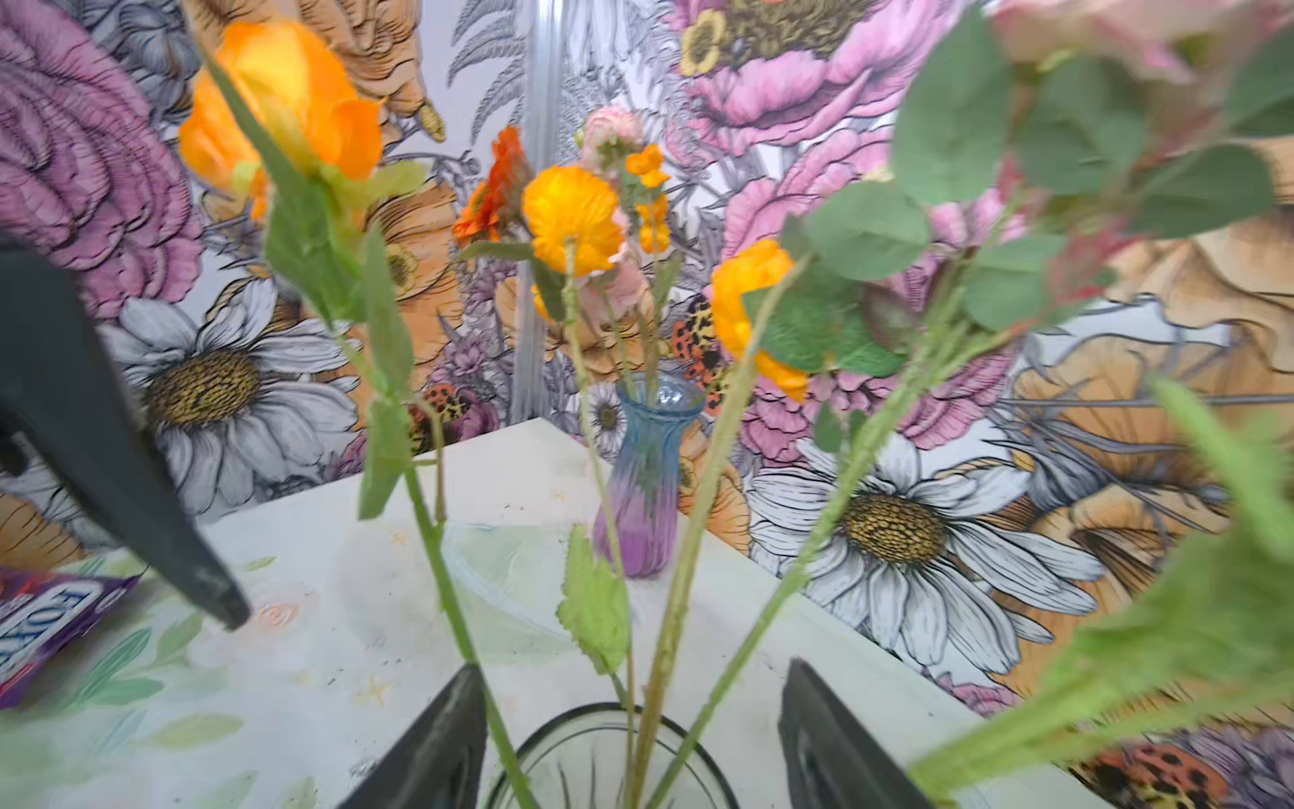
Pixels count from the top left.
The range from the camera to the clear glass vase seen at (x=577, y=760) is 19.5cm.
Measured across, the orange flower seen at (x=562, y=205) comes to 5.2cm.
